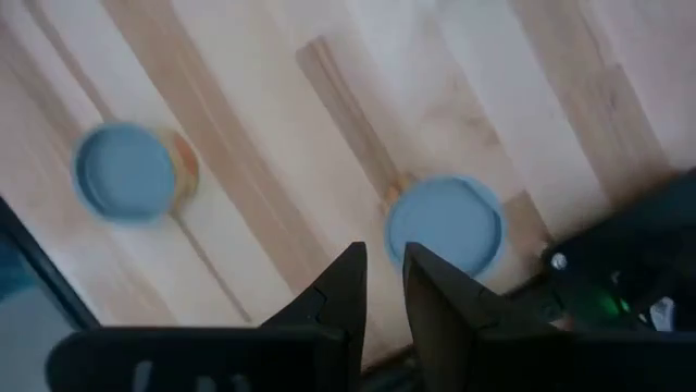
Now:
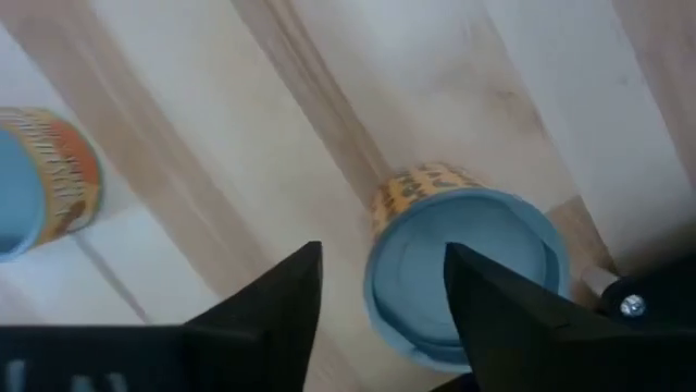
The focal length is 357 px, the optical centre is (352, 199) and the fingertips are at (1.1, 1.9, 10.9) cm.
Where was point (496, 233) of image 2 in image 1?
[463, 204]
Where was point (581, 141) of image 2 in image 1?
[525, 151]
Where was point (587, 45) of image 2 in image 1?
[526, 92]
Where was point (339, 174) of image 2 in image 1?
[364, 176]
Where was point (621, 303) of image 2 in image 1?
[551, 259]
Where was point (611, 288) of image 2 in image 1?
[546, 251]
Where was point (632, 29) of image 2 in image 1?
[554, 84]
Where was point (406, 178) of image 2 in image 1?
[408, 177]
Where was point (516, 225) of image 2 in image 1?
[475, 199]
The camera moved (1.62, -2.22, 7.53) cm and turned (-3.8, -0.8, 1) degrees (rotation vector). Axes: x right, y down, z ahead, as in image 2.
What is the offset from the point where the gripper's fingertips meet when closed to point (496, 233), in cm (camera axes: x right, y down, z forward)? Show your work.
In image 1: (463, 204)
Lens distortion: small
Without the rotation = (463, 204) rotated by (3.8, 0.8, -1) degrees = (469, 178)
Disparity in y = 178 - 233 = -55 px
Pixels from centre = 178 - 199 = -21 px
Depth = (focal length × move down - pixels from centre × move ahead) / disparity = (357 × (-2.22) - (-21) × 7.53) / (-55) = (-792.54 - (-158.13)) / (-55) = -634.41 / (-55) = 11.5 cm
Right of the camera = (x - centre x) × depth / focal length = (496 - 352) × 11.5 / 357 = 4.6 cm
Down from the camera = (y - centre y) × depth / focal length = (233 - 199) × 11.5 / 357 = 1.1 cm
From the fingertips = (right, down, depth) - fingertips = (4.6, 1.1, 11.5) - (1.1, 1.9, 10.9) = (3.5, -0.8, 0.6) cm
Would the fingertips close on that exact spot? maybe
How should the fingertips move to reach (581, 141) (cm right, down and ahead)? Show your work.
In image 1: (525, 151)
Lens distortion: small
Without the rotation = (525, 151) rotated by (3.8, 0.8, -1) degrees = (532, 123)
Disparity in x = 532 - 581 = -49 px
Pixels from centre = 532 - 352 = 180 px
Depth = (focal length × move right - pixels from centre × move ahead) / disparity = (357 × 1.62 - 180 × 7.53) / (-49) = (578.34 - 1355.4) / (-49) = -777.06 / (-49) = 15.9 cm
Right of the camera ≈ 10.3 cm
Down from the camera ≈ -2.7 cm
From the fingertips = (right, down, depth) - fingertips = (10.3, -2.7, 15.9) - (1.1, 1.9, 10.9) = (9.2, -4.6, 5.0) cm
Would the fingertips close on that exact spot? no
